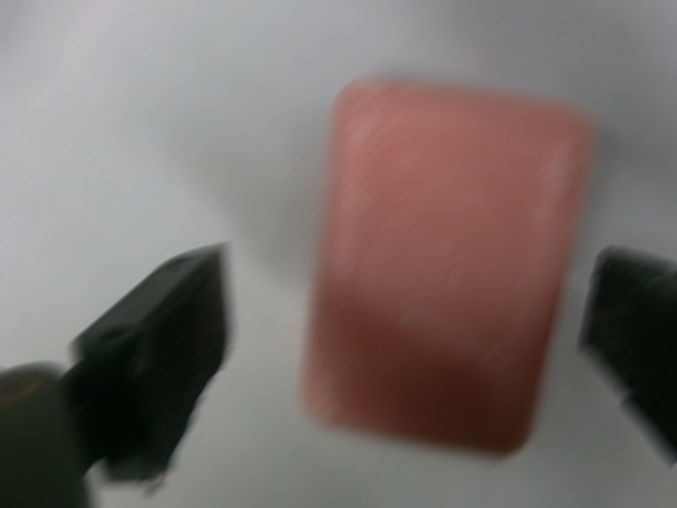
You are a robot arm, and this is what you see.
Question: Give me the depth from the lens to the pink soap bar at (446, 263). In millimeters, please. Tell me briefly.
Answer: Approximately 92 millimetres.

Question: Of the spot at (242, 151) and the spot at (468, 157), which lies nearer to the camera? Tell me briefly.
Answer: The spot at (468, 157) is the nearer one.

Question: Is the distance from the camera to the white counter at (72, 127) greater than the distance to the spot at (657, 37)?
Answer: Yes

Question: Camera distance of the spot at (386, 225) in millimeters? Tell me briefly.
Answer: The depth is 93 millimetres.

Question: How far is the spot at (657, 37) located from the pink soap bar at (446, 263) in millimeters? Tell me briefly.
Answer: I'd say 79 millimetres.

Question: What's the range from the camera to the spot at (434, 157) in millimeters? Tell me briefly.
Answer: It's 89 millimetres away.

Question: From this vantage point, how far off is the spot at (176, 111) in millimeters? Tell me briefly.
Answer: It's about 126 millimetres away.

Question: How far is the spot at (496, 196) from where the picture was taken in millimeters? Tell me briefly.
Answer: I'd estimate 89 millimetres.

